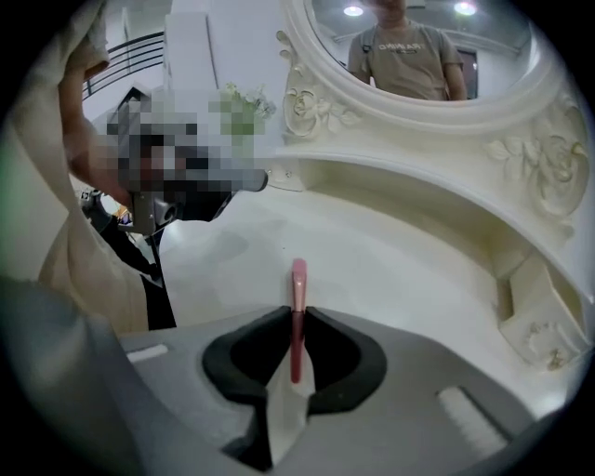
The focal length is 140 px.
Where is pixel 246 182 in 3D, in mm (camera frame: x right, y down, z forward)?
(-48, -50, 122)

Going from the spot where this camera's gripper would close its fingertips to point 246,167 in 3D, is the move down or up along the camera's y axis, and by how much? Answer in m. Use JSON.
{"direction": "up", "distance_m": 0.116}

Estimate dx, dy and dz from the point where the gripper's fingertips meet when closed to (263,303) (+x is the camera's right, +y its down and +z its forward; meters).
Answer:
(-0.029, 0.015, 0.027)

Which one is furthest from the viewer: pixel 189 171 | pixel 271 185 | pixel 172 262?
pixel 271 185

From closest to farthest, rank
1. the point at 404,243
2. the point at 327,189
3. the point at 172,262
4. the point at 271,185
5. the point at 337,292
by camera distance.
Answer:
the point at 337,292 < the point at 404,243 < the point at 172,262 < the point at 327,189 < the point at 271,185

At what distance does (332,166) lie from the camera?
295mm

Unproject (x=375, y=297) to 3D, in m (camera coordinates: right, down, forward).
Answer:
(0.075, 0.060, 0.123)

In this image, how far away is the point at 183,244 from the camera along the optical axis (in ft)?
0.741

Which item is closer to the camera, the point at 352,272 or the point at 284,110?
the point at 352,272

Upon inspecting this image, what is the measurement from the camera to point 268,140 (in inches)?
16.23

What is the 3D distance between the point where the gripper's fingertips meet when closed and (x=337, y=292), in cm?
5.4

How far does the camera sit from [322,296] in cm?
13.3

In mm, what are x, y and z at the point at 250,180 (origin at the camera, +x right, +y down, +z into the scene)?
(-45, -53, 123)

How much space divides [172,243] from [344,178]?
1.316 ft

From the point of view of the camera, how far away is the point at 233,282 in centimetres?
15.7

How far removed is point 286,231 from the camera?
214 millimetres

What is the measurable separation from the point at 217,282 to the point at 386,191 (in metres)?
0.322

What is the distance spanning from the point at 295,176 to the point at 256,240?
0.553 feet

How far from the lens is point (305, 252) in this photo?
178 mm

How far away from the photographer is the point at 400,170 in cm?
13.8

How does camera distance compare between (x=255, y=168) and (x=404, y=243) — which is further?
(x=404, y=243)

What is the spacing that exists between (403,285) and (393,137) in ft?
0.829

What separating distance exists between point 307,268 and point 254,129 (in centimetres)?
43.8

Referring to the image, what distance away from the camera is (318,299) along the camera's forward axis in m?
0.130

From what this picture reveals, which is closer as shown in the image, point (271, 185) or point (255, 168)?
point (255, 168)

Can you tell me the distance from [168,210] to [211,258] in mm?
94

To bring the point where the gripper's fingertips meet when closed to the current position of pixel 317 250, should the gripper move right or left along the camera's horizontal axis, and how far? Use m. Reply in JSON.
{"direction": "right", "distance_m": 0.031}
